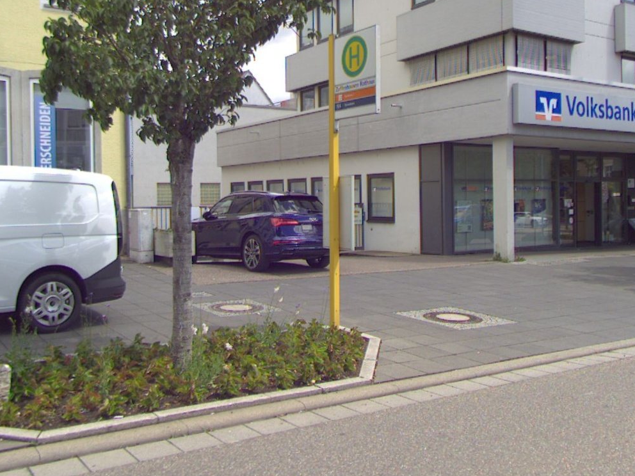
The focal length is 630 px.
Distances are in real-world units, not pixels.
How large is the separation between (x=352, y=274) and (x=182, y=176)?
22.6ft

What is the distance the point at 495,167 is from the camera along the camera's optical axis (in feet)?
51.4

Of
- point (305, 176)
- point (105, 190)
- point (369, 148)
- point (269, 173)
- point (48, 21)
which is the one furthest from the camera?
point (269, 173)

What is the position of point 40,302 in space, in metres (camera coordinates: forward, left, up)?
(6.75, 3.05, -0.68)

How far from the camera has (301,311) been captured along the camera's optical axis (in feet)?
27.4

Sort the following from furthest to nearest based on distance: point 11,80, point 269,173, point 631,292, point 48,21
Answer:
point 269,173, point 11,80, point 631,292, point 48,21

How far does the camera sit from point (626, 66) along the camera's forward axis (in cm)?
2448

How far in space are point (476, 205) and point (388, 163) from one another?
8.97 feet

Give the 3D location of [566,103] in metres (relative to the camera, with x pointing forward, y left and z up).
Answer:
(16.23, -6.21, 3.28)

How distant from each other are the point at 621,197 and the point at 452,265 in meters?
12.3

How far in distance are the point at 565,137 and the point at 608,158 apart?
5889mm

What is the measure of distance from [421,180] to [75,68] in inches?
533

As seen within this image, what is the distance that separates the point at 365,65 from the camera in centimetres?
677

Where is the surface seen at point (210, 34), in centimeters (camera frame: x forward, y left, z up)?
(493, 86, 157)

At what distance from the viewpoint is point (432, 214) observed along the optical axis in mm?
17499

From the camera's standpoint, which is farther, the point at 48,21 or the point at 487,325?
the point at 487,325

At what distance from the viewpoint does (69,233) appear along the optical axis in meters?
6.97

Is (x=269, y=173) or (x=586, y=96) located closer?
(x=586, y=96)

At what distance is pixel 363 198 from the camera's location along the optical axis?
19.7m

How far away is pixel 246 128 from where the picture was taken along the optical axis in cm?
2483

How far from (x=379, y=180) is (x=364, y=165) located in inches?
25.8

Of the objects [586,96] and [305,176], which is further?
[305,176]

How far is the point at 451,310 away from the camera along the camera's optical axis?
29.2ft
